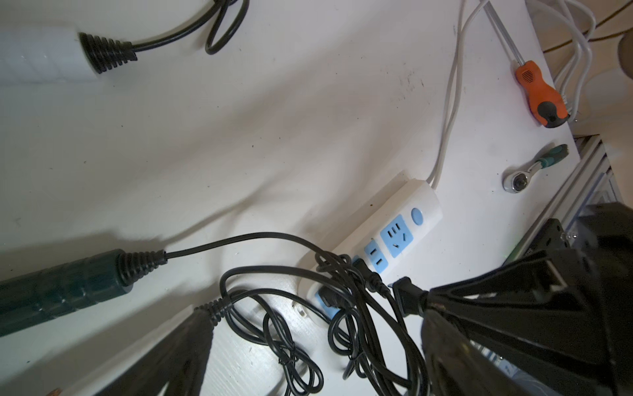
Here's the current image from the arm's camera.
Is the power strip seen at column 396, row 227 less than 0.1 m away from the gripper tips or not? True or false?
False
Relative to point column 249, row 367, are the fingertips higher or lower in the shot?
Higher
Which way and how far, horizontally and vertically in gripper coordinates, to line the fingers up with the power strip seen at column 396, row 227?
Right: 0.089 m, then down: 0.048 m
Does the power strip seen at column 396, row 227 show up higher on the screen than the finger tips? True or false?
True
